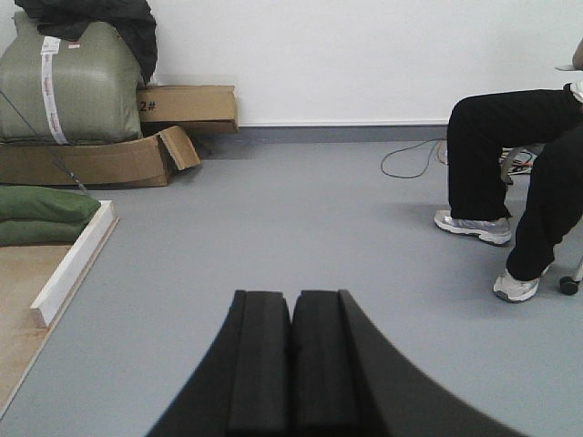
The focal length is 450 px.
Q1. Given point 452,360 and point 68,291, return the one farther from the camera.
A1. point 68,291

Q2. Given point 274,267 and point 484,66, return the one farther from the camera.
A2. point 484,66

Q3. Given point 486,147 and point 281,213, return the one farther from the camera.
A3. point 281,213

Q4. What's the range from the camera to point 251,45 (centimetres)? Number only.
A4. 239

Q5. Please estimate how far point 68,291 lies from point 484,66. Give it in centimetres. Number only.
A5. 226

